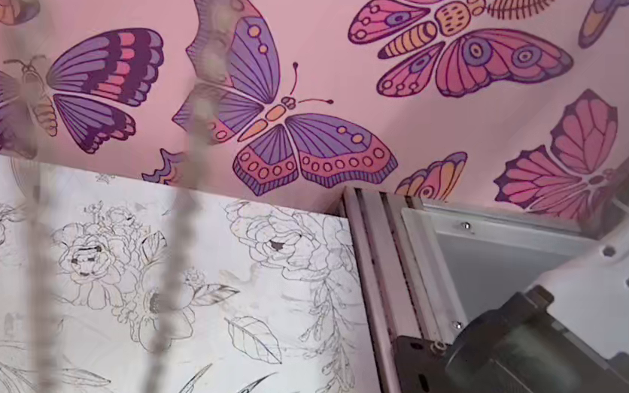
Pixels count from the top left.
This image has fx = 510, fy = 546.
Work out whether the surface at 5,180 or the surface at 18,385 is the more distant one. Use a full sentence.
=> When the surface at 5,180 and the surface at 18,385 are compared by camera distance, the farther is the surface at 5,180.
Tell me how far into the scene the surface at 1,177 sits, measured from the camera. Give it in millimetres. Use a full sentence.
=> From where the picture was taken, the surface at 1,177 is about 506 millimeters away.
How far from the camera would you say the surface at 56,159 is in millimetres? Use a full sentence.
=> In this image, the depth of the surface at 56,159 is roughly 600 millimeters.
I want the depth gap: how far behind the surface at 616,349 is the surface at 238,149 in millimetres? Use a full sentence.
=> Along the depth axis, the surface at 238,149 lies beyond the surface at 616,349 by 287 millimeters.
